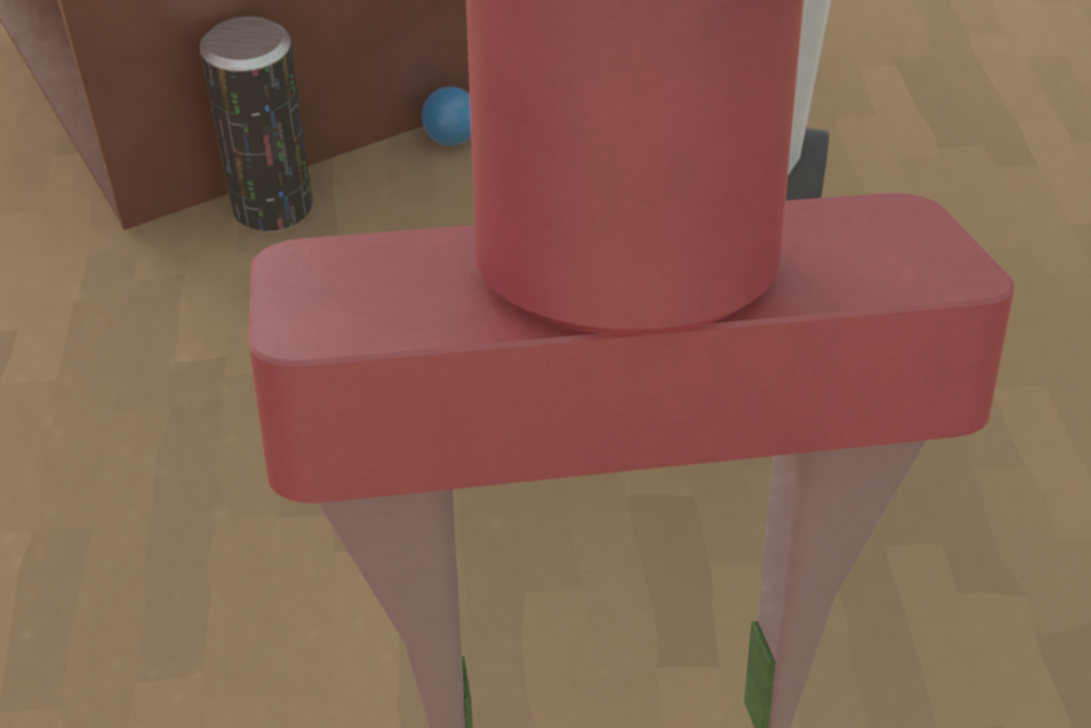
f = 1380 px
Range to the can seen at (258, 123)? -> Looks like 83.0 centimetres.
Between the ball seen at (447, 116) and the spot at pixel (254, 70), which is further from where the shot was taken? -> Probably the ball seen at (447, 116).
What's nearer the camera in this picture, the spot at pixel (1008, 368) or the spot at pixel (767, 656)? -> The spot at pixel (767, 656).
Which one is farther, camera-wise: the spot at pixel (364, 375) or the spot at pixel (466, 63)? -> The spot at pixel (466, 63) is deeper.
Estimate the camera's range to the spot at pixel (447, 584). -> That's 27.5 centimetres.
